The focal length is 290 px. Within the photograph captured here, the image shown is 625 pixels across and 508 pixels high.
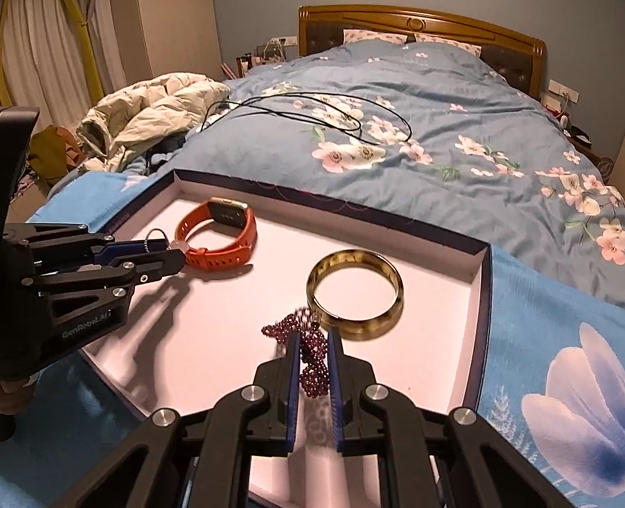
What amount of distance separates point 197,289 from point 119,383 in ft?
0.291

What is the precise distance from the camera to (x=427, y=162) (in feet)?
1.768

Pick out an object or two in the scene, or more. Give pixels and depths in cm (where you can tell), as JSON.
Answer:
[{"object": "shallow white tray", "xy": [445, 333], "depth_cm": 16.0}, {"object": "tortoiseshell bangle", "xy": [355, 294]}, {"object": "orange watch", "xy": [221, 230], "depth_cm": 23.7}, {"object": "purple beaded bracelet", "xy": [310, 352]}]

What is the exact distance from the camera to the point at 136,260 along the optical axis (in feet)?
0.489

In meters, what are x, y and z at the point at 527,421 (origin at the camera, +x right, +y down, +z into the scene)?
(0.126, 0.095, 0.110)

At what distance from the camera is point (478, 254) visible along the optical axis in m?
0.176

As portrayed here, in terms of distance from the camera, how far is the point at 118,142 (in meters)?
0.595

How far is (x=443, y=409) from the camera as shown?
0.416 ft

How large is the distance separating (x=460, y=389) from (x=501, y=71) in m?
2.095

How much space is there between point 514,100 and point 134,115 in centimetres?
142.0

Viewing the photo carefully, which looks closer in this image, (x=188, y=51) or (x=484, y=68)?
(x=484, y=68)

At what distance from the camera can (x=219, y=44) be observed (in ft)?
7.198

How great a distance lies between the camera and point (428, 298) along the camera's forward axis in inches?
7.04

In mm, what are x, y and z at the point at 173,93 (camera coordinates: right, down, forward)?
(-449, -530, 748)

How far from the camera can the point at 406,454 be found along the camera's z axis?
0.049m

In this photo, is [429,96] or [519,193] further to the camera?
[429,96]

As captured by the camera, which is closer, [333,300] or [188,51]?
[333,300]

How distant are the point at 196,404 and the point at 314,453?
0.230ft
